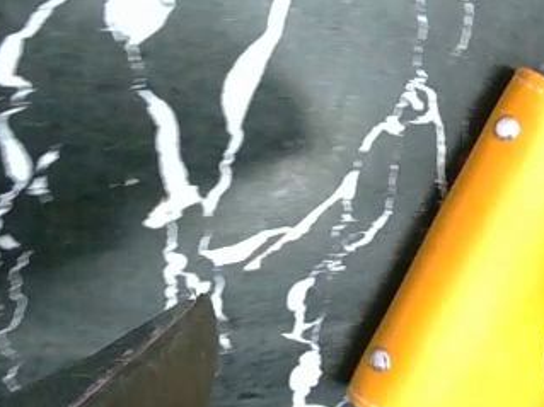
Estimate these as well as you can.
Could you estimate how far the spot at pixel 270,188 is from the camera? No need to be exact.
18 cm

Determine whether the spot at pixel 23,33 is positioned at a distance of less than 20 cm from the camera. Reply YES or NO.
YES

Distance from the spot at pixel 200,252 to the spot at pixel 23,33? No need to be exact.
6 cm

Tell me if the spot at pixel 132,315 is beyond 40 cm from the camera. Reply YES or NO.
NO

